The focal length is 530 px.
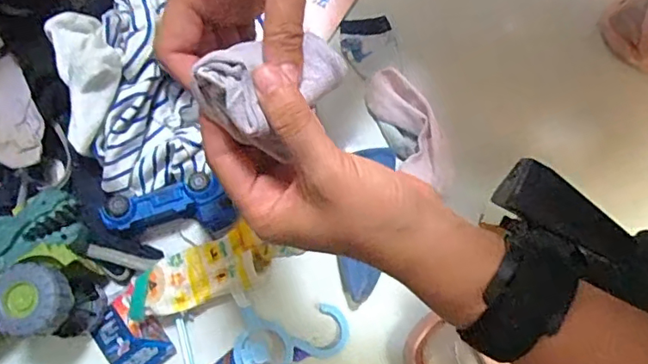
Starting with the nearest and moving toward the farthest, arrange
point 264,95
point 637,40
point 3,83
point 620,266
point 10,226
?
point 264,95 → point 620,266 → point 10,226 → point 3,83 → point 637,40

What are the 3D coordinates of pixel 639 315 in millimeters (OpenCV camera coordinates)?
(154, 65, 263)

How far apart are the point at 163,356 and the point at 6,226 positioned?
0.183m

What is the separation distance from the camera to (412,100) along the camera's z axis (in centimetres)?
53.7

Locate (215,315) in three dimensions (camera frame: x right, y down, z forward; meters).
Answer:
(-0.107, 0.131, 0.508)

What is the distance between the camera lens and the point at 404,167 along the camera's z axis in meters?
0.551

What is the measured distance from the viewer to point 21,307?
1.314 feet

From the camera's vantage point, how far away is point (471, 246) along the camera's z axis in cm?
26.3

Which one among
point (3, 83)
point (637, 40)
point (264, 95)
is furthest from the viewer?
point (637, 40)

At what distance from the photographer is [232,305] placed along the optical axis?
0.513 metres

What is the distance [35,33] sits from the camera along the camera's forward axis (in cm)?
57.3

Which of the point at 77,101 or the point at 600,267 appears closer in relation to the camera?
the point at 600,267

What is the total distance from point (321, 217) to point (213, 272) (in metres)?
0.266

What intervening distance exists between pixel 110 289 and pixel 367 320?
0.835ft

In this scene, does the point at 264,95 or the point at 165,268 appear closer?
the point at 264,95

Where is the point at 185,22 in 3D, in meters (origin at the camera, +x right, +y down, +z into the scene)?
(-0.069, -0.078, 0.262)

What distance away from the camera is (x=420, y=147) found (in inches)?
21.10

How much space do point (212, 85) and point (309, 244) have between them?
0.093 m

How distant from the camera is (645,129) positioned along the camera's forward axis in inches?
25.39

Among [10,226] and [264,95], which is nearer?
[264,95]

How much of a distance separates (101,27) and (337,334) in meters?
0.382

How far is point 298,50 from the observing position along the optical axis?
26.5cm

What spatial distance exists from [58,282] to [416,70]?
16.56 inches
